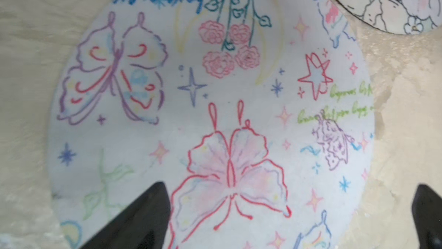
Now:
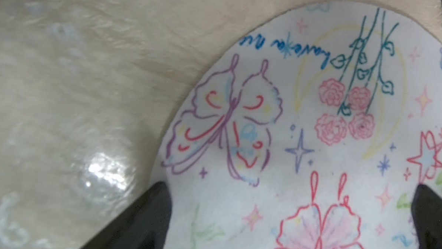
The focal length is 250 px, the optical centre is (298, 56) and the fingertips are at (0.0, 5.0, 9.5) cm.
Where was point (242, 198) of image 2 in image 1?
[145, 136]
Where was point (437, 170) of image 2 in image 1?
[329, 85]
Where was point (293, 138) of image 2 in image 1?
[184, 77]
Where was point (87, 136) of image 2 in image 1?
out of view
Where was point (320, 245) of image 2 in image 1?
[231, 166]
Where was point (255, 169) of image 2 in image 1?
[152, 109]
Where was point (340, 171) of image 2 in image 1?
[236, 99]
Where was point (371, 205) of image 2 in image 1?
[273, 125]
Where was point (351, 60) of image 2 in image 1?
[224, 2]
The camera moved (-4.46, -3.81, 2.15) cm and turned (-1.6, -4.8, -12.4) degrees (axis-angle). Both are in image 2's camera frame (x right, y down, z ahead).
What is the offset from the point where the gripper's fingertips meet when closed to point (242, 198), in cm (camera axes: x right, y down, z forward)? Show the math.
In image 1: (145, 136)
Lens distortion: small
Corrected for the turn = (145, 136) rotated by (1.6, 4.8, 12.4) degrees = (161, 94)
Parallax in y = 94 - 198 = -104 px
Pixels from centre = 94 - 56 = 38 px
Depth = (focal length * move down - pixels from centre * move ahead) / parallax = (250 * (-3.81) - 38 * 2.15) / (-104) = (-952.5 - 81.7) / (-104) = -1034.2 / (-104) = 9.9 cm
Right of the camera: about -2.2 cm
Down from the camera: about 5.3 cm
From the fingertips = (right, down, depth) - fingertips = (-2.2, 5.3, 9.9) - (0.0, 5.0, 9.5) = (-2.2, 0.3, 0.4) cm
Would the fingertips close on that exact spot? maybe
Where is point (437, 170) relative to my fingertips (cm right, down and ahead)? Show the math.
In image 1: (329, 85)
Lens distortion: small
Corrected for the turn = (329, 85) rotated by (1.6, 4.8, 12.4) degrees = (344, 87)
Parallax in x = 344 - 437 = -93 px
Pixels from centre = 344 - 298 = 46 px
Depth = (focal length * move right - pixels from centre * move ahead) / parallax = (250 * (-4.46) - 46 * 2.15) / (-93) = (-1115 - 98.9) / (-93) = -1213.9 / (-93) = 13.1 cm
Right of the camera: about 7.4 cm
Down from the camera: about 5.6 cm
From the fingertips = (right, down, depth) - fingertips = (7.4, 5.6, 13.1) - (0.0, 5.0, 9.5) = (7.4, 0.6, 3.6) cm
Would the fingertips close on that exact spot? no
